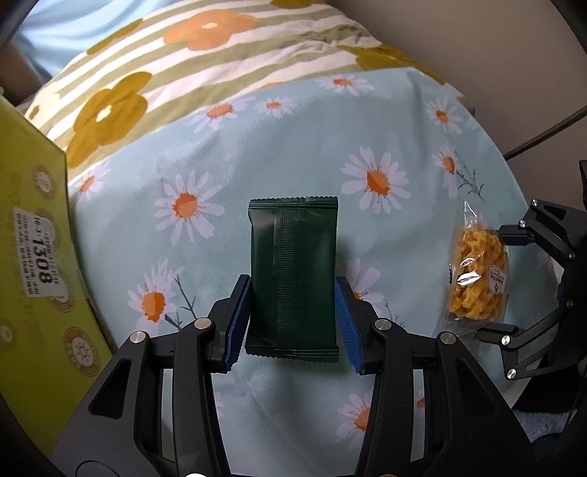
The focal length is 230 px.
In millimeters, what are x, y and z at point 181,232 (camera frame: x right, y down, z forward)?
(-77, 5, 142)

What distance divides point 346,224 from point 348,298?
0.244 feet

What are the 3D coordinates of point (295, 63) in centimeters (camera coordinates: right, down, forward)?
(0.7, -35.9, 41.0)

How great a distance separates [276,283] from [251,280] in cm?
1.4

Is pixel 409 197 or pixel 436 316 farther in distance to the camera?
pixel 409 197

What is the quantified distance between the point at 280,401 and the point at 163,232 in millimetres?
143

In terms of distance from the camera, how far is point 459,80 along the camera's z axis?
44.2 centimetres

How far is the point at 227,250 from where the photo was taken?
143mm

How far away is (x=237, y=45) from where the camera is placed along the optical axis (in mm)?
450

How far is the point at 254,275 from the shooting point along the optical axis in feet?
0.380

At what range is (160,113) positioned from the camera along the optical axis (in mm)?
371

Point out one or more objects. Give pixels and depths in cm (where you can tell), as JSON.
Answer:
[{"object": "dark green packet", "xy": [293, 282], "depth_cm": 11.4}, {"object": "clear-wrapped waffle", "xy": [479, 273]}, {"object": "yellow-green box", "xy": [33, 257]}, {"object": "daisy-print tabletop", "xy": [256, 157], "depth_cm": 16.6}]

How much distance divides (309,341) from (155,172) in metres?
0.165

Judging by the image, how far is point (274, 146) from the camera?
170 millimetres

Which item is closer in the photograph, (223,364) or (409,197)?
(223,364)

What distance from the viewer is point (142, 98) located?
1.238ft

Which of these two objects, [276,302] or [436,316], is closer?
[276,302]

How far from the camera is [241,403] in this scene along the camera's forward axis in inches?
4.50
